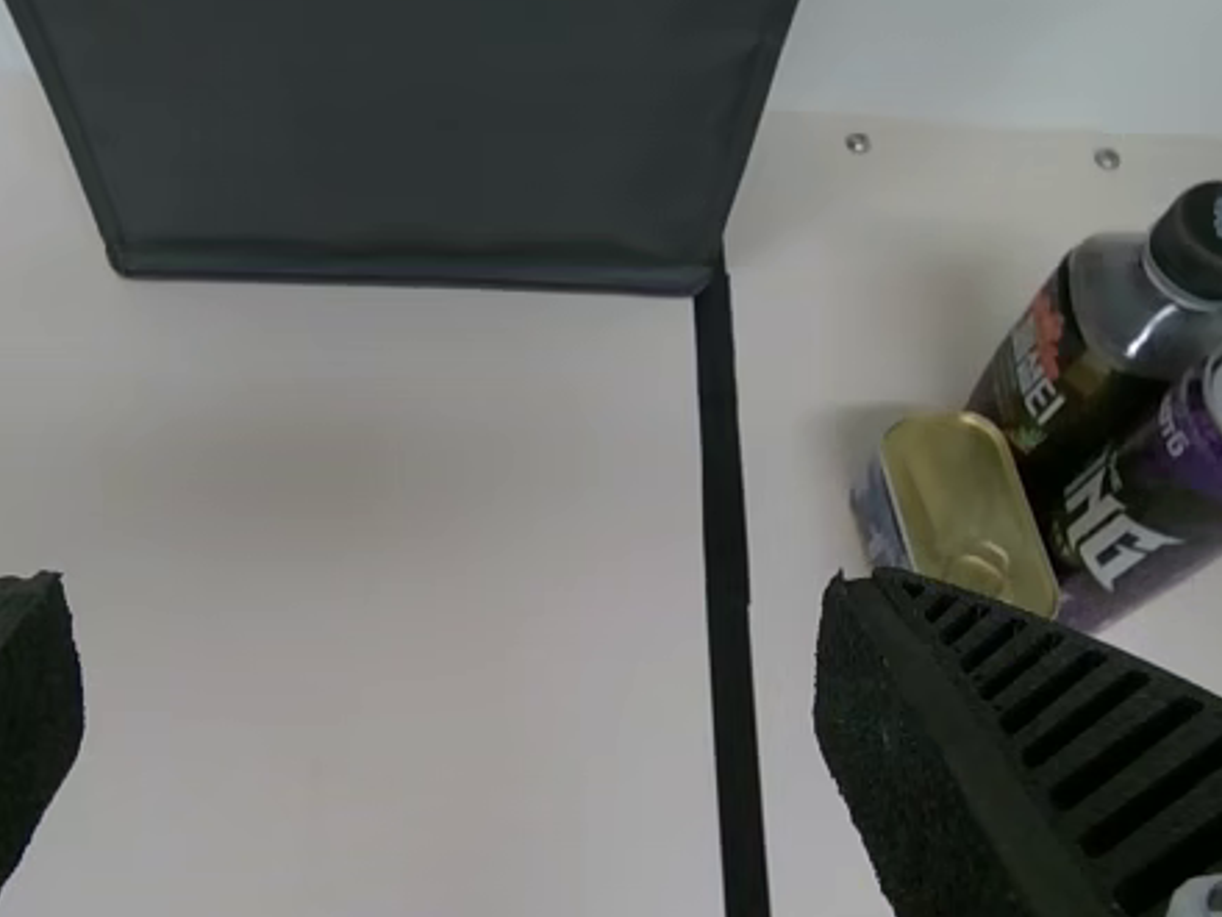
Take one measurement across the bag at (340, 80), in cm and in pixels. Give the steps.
Physical span ≈ 28.6 cm
Edges: (43, 80), (770, 80)
Span in pixels = 770 − 43 = 727 px
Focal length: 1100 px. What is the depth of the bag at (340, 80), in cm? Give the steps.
Distance = focal length × physical span / span in pixels = 1100 × 28.6 / 727 = 43.3 cm
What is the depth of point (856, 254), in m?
0.560
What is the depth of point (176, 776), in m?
0.429
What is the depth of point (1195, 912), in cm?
6.0
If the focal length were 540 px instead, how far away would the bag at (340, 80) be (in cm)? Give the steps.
Distance = focal length × physical span / span in pixels = 540 × 28.6 / 727 = 21.2 cm
